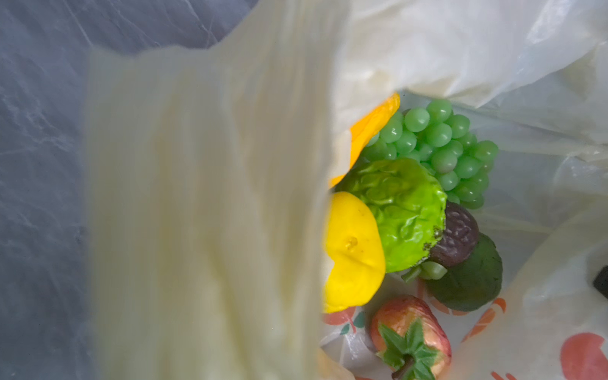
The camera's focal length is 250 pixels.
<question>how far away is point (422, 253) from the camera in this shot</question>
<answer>16.9 cm</answer>
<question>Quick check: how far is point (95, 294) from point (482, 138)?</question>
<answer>29.8 cm</answer>
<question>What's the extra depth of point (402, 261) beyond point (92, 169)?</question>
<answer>3.8 cm</answer>
